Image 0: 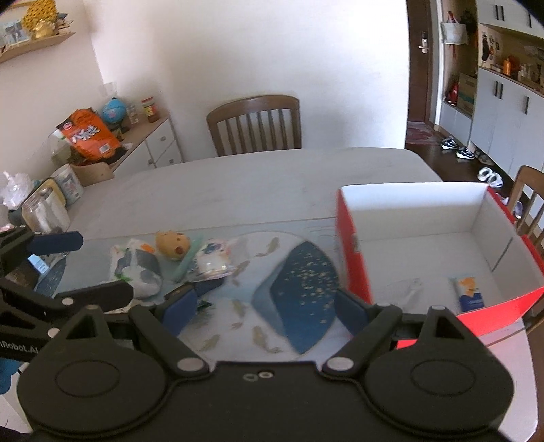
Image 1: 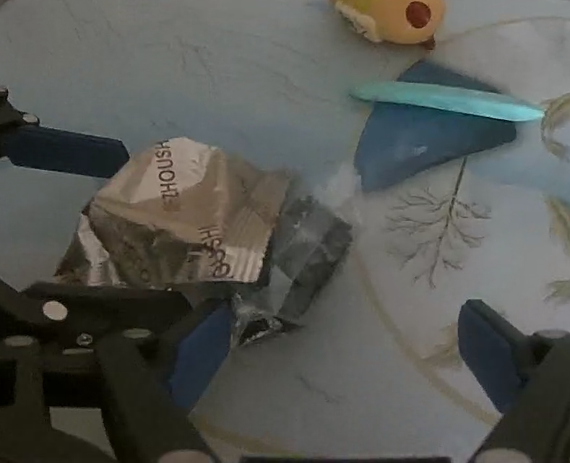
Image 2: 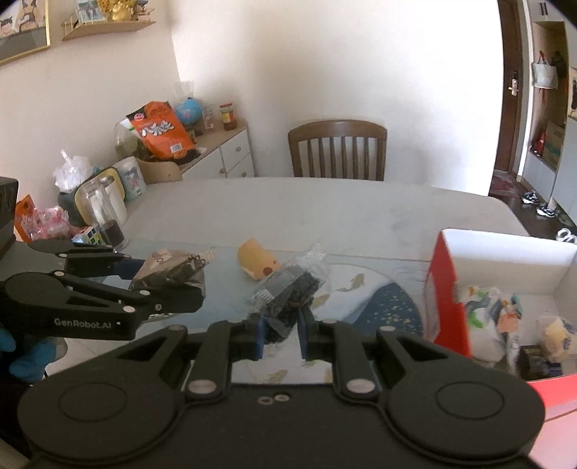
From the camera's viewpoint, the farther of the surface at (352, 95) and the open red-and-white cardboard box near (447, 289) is the surface at (352, 95).
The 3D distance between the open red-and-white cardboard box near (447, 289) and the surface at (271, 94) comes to 1.217 metres.
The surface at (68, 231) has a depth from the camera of 0.546 metres.
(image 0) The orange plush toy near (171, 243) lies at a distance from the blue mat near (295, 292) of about 0.217 metres.
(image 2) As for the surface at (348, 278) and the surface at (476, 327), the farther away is the surface at (348, 278).
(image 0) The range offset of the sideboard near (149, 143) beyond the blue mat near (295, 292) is 0.674 metres.
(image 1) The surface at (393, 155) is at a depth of 0.241 metres.
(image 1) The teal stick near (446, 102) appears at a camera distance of 0.245 metres.
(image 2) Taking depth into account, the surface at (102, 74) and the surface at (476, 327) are 1.311 metres apart.
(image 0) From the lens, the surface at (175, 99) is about 1.157 metres away.
